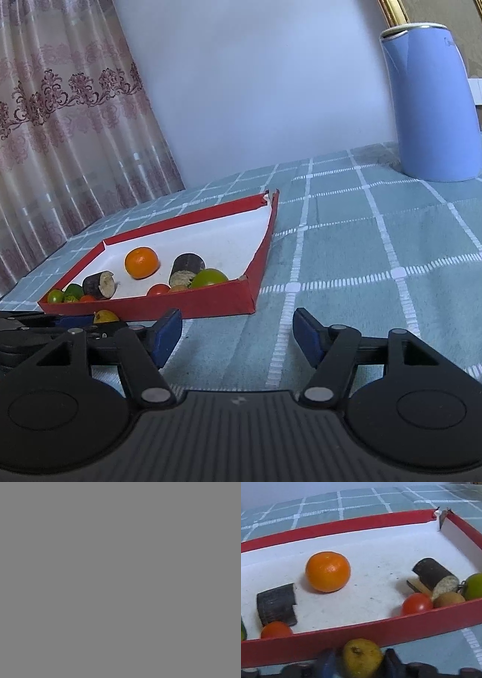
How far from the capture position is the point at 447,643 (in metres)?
0.172

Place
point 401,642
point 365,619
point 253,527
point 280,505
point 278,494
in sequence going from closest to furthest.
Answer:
1. point 401,642
2. point 365,619
3. point 253,527
4. point 280,505
5. point 278,494

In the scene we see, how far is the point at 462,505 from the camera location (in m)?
0.449

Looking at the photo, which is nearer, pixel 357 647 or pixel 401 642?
pixel 357 647

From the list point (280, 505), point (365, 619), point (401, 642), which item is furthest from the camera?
point (280, 505)

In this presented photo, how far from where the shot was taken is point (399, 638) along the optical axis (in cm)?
16.8

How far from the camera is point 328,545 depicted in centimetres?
31.5

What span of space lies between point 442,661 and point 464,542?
0.172 meters

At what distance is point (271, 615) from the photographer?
176 millimetres

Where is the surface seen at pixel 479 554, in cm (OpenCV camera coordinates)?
(13.3, -3.1, 24.9)

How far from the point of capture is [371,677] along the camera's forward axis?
0.136 metres

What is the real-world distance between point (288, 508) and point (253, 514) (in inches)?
3.69

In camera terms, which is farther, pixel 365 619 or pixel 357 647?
pixel 365 619

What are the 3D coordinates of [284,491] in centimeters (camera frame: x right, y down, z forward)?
(-38.4, -45.0, 112.1)

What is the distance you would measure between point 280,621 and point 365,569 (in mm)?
119

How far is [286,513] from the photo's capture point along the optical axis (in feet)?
1.624

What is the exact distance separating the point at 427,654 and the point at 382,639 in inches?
1.42

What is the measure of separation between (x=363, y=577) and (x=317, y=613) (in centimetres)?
6.7

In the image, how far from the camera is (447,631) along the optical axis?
0.585 feet

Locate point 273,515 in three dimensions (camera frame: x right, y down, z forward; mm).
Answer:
(-195, -145, 498)

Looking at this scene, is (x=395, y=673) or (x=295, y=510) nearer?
(x=395, y=673)

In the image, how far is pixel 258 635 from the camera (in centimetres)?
19.4
